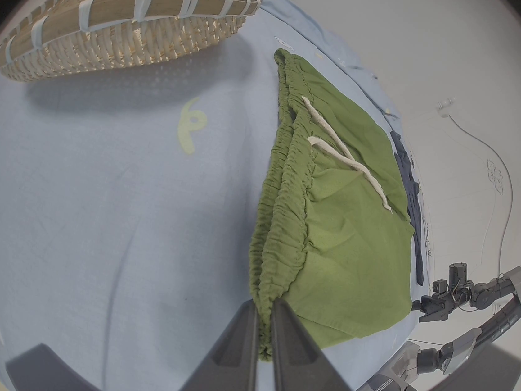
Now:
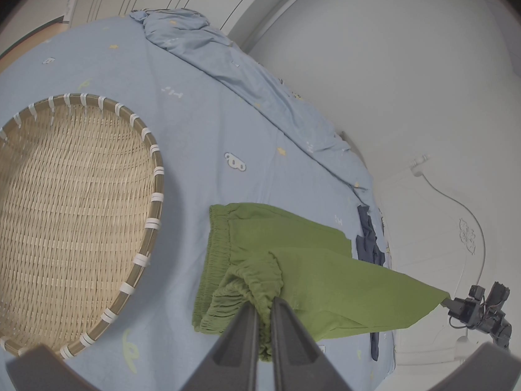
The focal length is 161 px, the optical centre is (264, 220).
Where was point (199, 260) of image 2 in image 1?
[272, 80]
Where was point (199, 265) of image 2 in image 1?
[274, 83]
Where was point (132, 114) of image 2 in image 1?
out of view
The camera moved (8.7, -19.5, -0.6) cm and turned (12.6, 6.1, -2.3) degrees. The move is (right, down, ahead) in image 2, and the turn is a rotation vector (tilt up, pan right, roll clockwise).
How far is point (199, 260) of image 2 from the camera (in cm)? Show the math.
Match in image 1: (272, 80)
Lens distortion: too large to triangulate
Depth ≈ 20.9 cm
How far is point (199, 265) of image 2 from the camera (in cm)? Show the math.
Match in image 1: (274, 83)
Lens distortion: too large to triangulate
Depth ≈ 20.7 cm
